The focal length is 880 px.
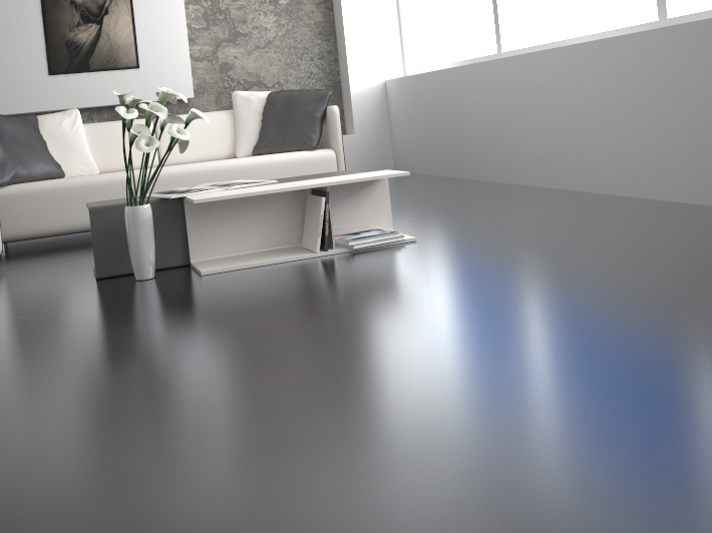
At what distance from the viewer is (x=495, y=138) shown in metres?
6.17

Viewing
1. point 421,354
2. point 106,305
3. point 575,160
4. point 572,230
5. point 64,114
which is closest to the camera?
point 421,354

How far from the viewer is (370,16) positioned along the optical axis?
8.10 metres

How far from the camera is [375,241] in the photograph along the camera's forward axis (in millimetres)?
3924

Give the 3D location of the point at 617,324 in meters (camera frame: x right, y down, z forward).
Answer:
(0.67, 0.15, 2.31)

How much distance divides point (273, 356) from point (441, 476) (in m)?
0.92

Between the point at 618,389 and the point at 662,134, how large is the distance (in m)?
2.85

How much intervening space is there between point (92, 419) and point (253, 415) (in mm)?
373

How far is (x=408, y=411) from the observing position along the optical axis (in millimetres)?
1850

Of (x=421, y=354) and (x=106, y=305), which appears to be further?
(x=106, y=305)

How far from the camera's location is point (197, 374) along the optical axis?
2285 mm

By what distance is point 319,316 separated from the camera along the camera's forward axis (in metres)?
2.76

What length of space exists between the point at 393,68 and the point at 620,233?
4.98 m

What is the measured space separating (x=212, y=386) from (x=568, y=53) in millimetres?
3622

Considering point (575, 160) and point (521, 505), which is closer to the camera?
point (521, 505)

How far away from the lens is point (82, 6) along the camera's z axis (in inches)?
290

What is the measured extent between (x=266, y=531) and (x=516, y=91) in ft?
15.6

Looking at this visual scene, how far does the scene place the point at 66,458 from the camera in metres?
1.81

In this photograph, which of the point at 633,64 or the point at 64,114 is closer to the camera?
the point at 633,64

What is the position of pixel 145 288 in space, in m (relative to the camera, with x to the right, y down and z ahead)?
(-0.83, 0.08, 3.57)

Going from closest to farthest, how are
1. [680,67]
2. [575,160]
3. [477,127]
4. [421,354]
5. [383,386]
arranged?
1. [383,386]
2. [421,354]
3. [680,67]
4. [575,160]
5. [477,127]

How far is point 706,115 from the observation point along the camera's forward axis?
13.2 feet

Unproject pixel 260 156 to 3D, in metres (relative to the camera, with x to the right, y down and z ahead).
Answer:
(-0.61, -0.70, 5.61)
